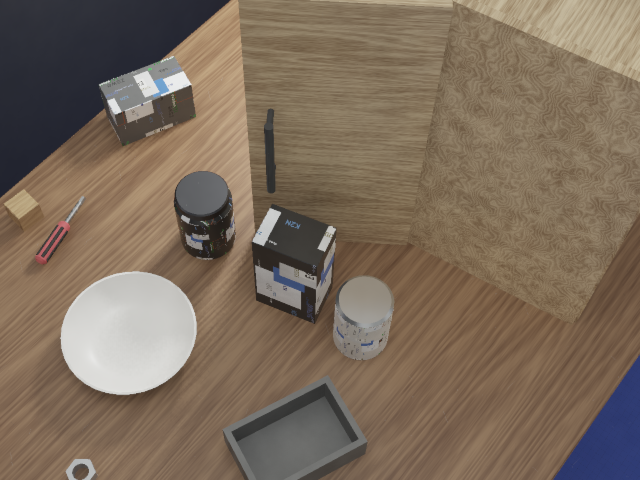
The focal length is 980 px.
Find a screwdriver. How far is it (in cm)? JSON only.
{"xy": [57, 235], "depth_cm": 136.7}
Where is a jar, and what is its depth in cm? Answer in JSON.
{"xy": [205, 215], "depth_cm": 127.2}
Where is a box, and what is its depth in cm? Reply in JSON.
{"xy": [293, 262], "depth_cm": 120.1}
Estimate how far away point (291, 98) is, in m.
1.11
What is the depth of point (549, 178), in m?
1.11
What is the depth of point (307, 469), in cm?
117.6
